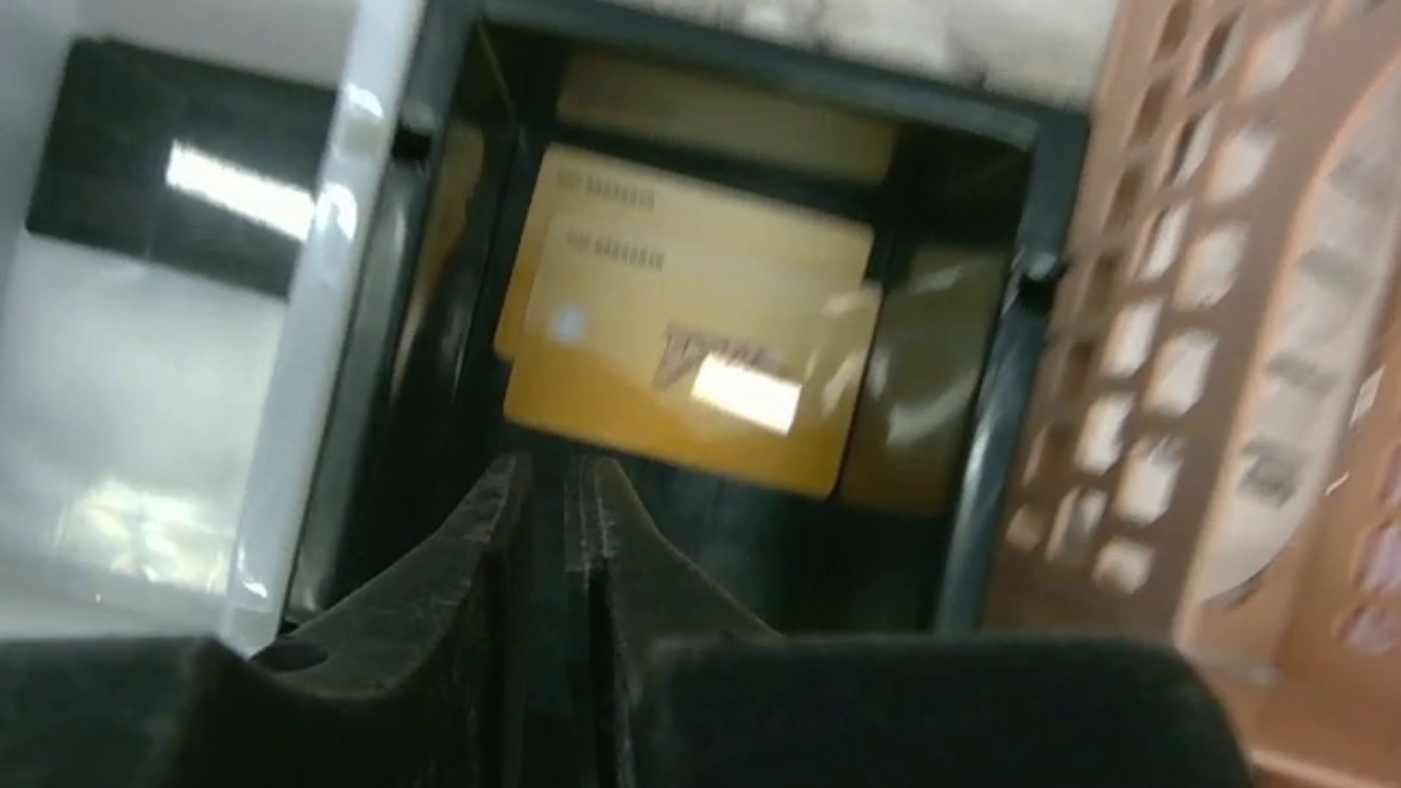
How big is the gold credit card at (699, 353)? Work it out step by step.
Physical size ≈ 8.5 cm
Edge pixels: (527, 313), (858, 391)
Size in pixels = sqrt((858 - 527)^2 + (391 - 313)^2) = 340 px
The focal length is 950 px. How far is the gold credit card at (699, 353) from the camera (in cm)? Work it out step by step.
Distance from the camera = focal length * physical size / size in pixels = 950 * 8.5 / 340 = 23.8 cm
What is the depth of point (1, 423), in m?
0.242
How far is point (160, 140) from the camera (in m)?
0.239
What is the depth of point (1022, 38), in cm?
24.0
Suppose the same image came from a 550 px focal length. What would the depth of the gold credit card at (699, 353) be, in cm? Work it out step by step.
Distance from the camera = focal length * physical size / size in pixels = 550 * 8.5 / 340 = 13.8 cm
